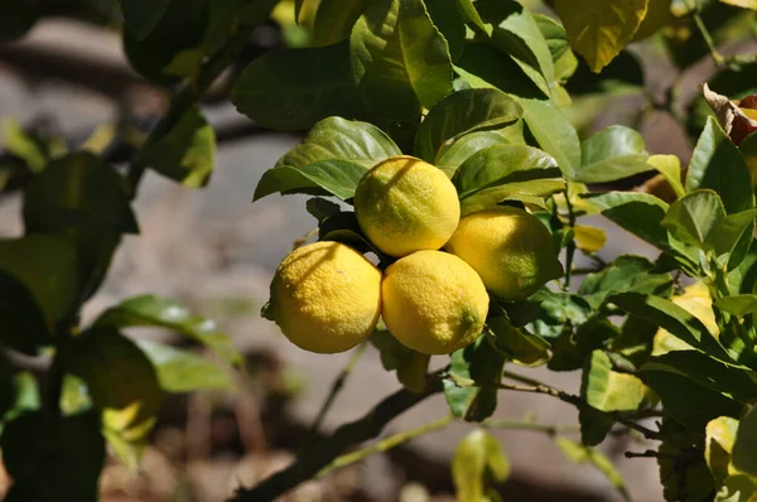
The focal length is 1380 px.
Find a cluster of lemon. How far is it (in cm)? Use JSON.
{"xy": [420, 270], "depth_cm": 78.2}
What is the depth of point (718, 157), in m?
0.857
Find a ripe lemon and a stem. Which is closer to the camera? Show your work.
Ripe lemon: at (507, 251), depth ≈ 80.6 cm
Stem: at (554, 394), depth ≈ 96.6 cm
Comparison: 80.6 < 96.6
Closer to the camera: ripe lemon
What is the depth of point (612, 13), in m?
0.910
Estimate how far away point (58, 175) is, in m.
1.250
